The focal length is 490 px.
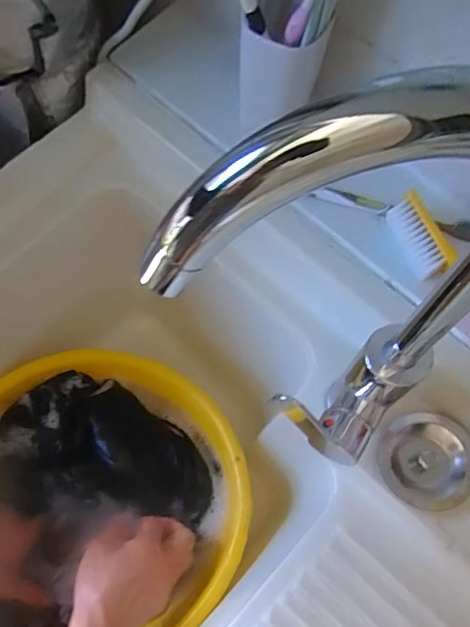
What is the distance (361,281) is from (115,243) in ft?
0.852

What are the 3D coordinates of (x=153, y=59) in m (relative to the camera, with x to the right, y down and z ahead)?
(-0.088, -0.240, 0.576)

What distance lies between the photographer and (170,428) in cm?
55.4

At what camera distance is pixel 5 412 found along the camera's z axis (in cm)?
54.4

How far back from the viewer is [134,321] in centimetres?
61.8

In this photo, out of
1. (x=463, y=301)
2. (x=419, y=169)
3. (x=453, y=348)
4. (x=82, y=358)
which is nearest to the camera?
(x=463, y=301)

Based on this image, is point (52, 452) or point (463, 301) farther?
point (52, 452)

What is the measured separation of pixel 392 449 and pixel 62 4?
0.491m

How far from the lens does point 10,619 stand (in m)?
0.429

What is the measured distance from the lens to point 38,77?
1.786 ft

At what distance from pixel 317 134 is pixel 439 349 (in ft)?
1.078

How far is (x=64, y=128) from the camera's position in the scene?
1.839 feet

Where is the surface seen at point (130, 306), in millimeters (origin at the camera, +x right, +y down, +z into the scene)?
(-128, -2, 608)

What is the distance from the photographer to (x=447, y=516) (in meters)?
0.416

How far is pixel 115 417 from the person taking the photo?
1.770 ft

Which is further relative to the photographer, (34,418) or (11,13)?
(34,418)

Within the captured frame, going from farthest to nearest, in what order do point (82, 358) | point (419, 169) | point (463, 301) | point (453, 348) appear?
1. point (82, 358)
2. point (419, 169)
3. point (453, 348)
4. point (463, 301)

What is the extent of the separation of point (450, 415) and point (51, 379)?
42.0 centimetres

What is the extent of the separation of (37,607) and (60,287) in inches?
14.01

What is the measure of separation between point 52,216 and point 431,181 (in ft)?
1.171

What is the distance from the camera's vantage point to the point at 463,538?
408 mm

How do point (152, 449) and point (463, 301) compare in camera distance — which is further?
point (152, 449)

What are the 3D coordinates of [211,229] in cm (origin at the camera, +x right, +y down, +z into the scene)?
(-1.0, -2.6, 18.4)
